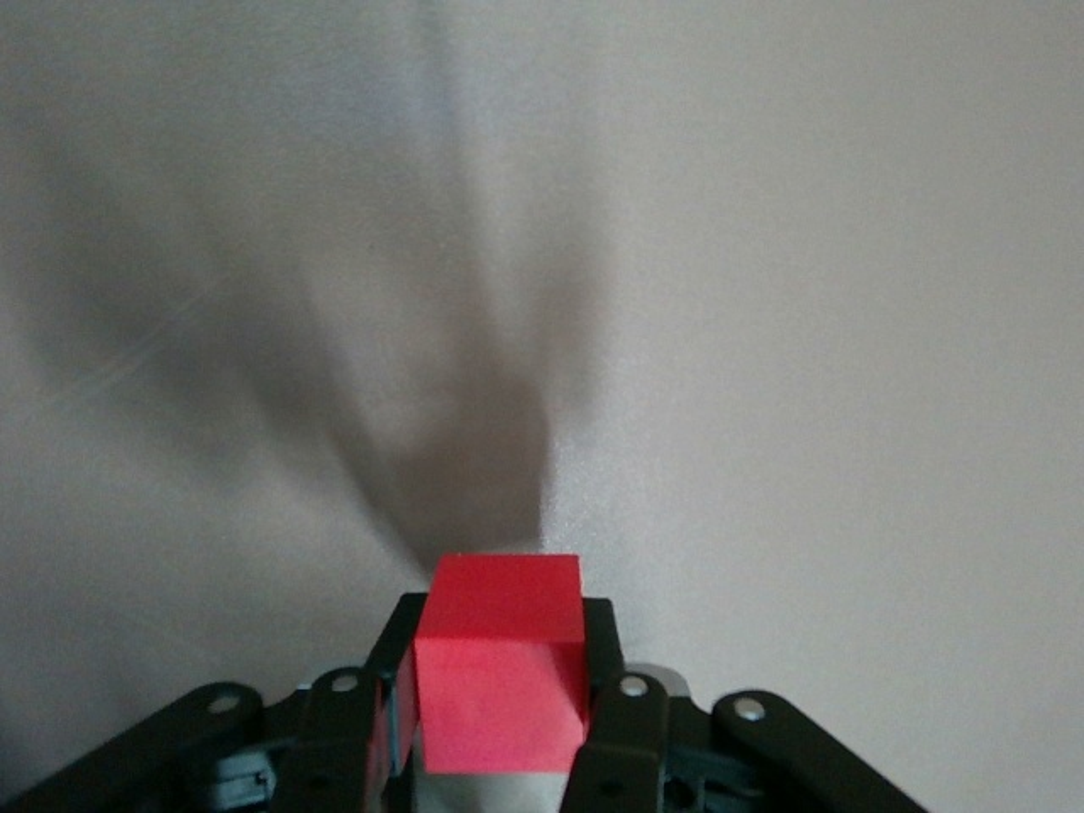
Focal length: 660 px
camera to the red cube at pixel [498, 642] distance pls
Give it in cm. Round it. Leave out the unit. 13
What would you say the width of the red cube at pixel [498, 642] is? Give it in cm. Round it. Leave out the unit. 3
